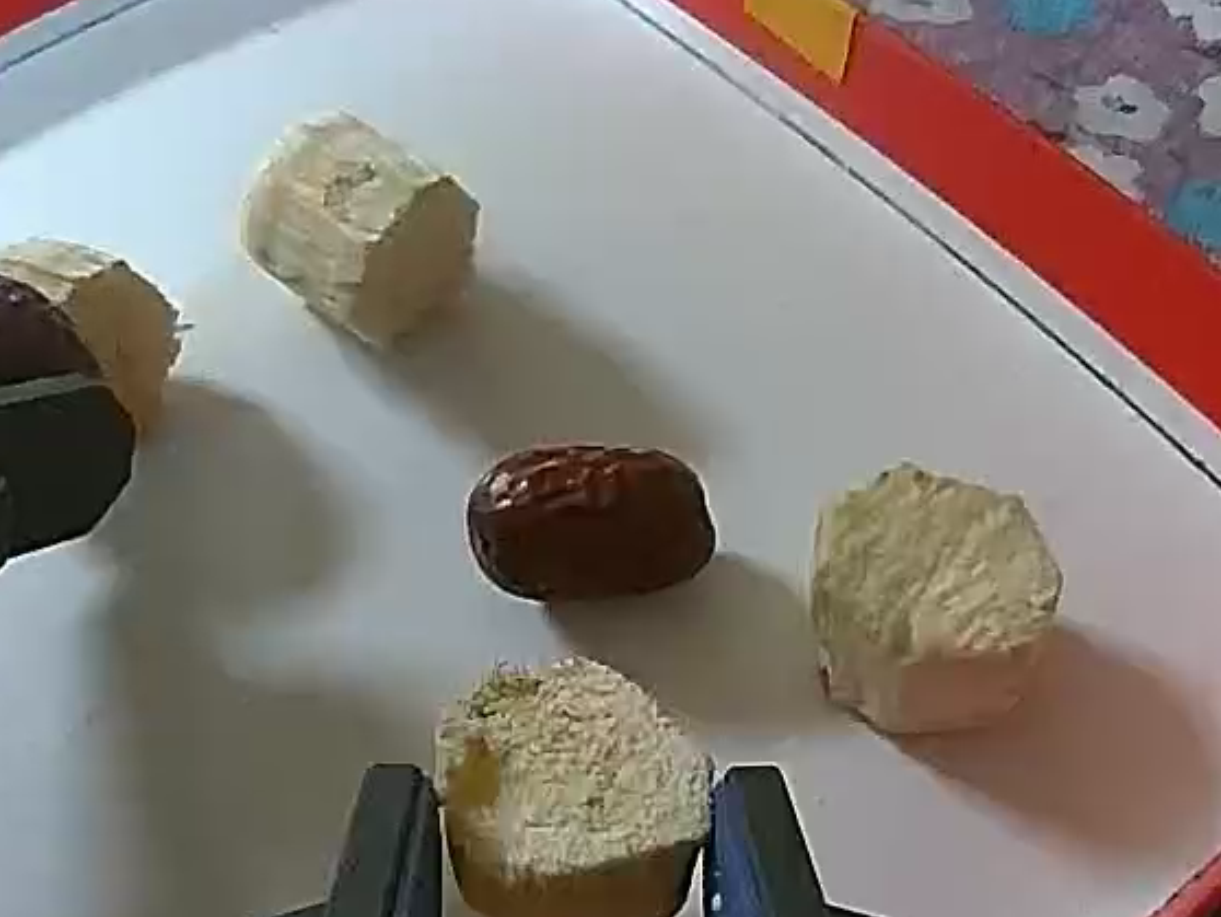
Q: If you spun the picture half a turn, which of the wrinkled dark red date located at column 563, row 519 or the pale chunk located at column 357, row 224 would sit higher in the frame?
A: The wrinkled dark red date.
Q: To reach the pale chunk from the image centre, should the gripper move towards or away from the image's left edge?
A: Towards.
Q: To grab the wrinkled dark red date from the side while staying clear of the pale chunk, approach from its left or right side, camera's view?
A: Right.
Q: Calling sorted(objects, key=lambda o: o.y) on pixel coordinates with y pointing down, which is first, the pale chunk or the wrinkled dark red date?
A: The pale chunk.
